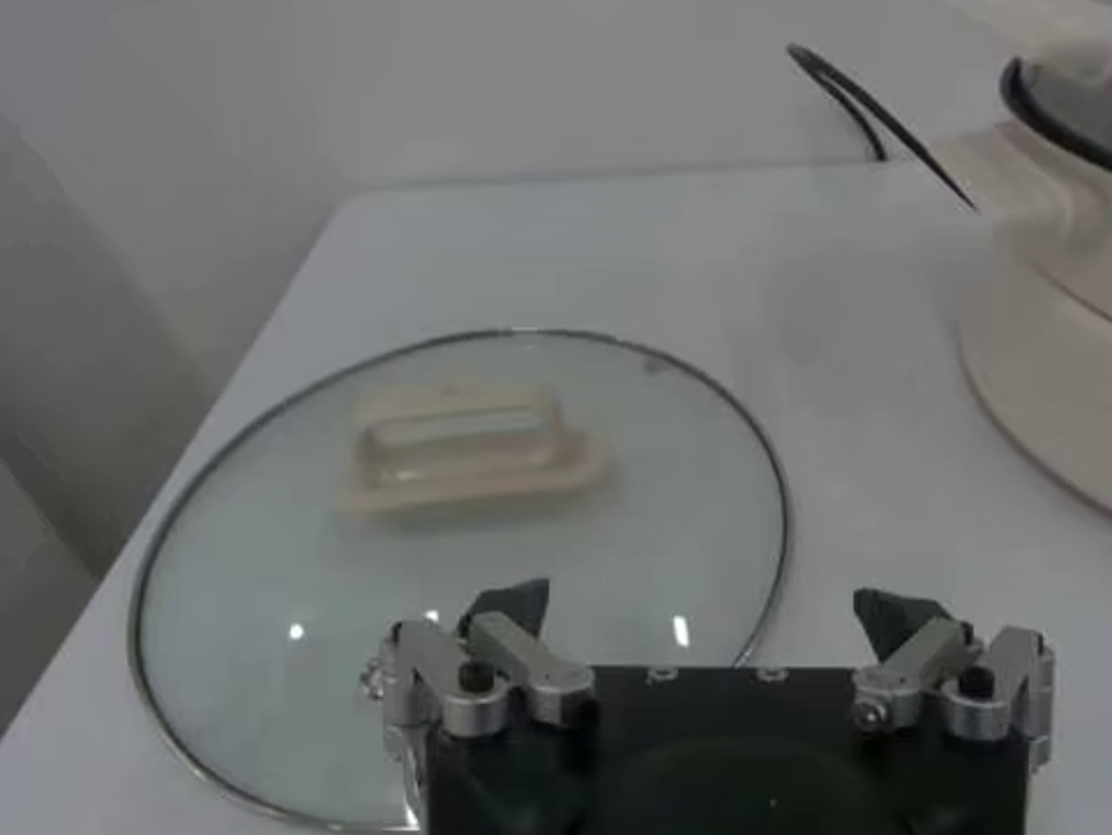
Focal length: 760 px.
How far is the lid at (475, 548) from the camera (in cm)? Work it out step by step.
Physical size ≈ 28.0 cm
Opposite edges: (151, 712), (744, 413)
Size in pixels = √((744 − 151)² + (712 − 413)²) = 664 px
Distance from the camera = focal length × physical size ÷ size in pixels = 760 × 28.0 ÷ 664 = 32.0 cm
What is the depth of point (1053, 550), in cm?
32.8
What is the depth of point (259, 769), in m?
0.257
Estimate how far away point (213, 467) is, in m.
0.375
